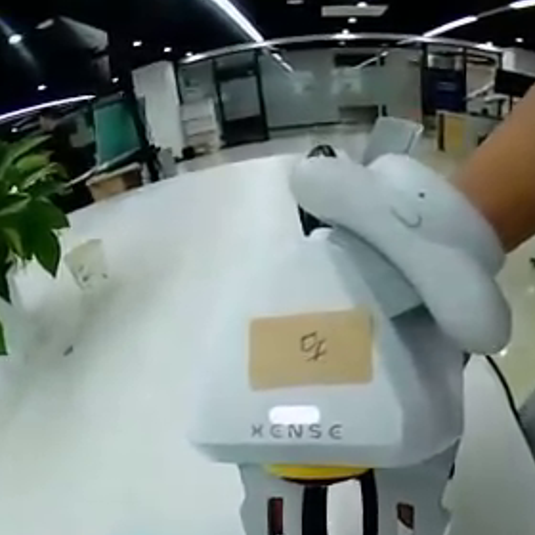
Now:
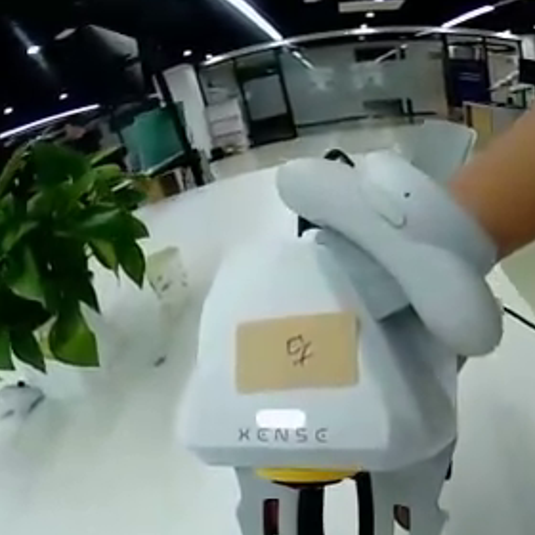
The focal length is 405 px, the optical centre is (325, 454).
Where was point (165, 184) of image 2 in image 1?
[127, 180]
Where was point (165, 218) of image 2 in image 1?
[117, 213]
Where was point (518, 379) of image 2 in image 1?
hidden
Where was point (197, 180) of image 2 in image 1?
[153, 176]
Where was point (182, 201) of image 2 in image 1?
[134, 196]
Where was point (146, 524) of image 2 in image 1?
[25, 510]
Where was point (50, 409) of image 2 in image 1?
out of view
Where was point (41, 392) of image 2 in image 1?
out of view
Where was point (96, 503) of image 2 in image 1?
out of view
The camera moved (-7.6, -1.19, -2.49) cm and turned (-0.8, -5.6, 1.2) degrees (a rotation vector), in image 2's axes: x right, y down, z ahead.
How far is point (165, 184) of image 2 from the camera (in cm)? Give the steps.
Same point in image 1: (127, 180)
Lens distortion: too large to triangulate
Depth ≈ 220.5 cm
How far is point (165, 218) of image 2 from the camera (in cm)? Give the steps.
Same point in image 1: (117, 213)
Lens distortion: too large to triangulate
Depth ≈ 101.6 cm
